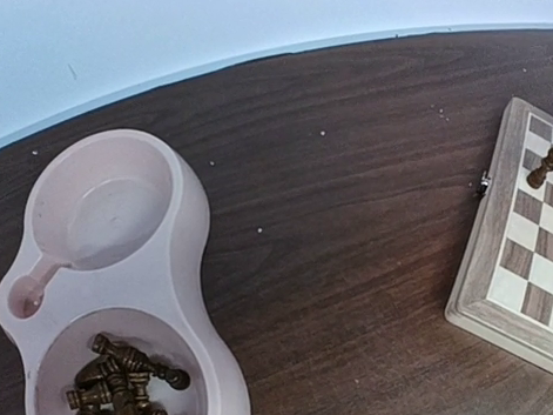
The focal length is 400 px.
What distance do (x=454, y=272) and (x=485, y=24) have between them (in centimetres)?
46.4

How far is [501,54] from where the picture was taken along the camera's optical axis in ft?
1.584

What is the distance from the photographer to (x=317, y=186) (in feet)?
1.156

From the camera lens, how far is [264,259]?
1.037ft

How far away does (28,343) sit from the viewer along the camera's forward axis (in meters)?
0.226

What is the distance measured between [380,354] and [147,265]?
0.594ft

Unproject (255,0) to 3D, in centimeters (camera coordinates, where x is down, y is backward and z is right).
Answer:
(-23.8, -41.6, -2.8)

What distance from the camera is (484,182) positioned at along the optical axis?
0.340 m

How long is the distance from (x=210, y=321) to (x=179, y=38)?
317 mm

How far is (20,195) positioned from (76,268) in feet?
0.449

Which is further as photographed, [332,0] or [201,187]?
[332,0]

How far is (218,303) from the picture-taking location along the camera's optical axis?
29.6 centimetres

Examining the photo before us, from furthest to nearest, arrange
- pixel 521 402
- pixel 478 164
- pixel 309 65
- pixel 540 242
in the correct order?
pixel 309 65
pixel 478 164
pixel 540 242
pixel 521 402

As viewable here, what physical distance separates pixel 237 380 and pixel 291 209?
0.151 meters

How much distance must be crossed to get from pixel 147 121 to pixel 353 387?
1.057ft

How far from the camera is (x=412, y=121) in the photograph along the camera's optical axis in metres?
0.398

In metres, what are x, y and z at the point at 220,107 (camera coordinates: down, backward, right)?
(-0.105, -0.406, -0.060)

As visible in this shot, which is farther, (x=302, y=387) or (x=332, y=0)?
(x=332, y=0)

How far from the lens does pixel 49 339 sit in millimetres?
229

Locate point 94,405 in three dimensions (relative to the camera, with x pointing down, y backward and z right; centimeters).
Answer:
(13.6, -23.8, -13.4)

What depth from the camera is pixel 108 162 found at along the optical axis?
1.084 ft

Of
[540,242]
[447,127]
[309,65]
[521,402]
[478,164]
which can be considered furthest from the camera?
[309,65]

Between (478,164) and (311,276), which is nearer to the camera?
(311,276)
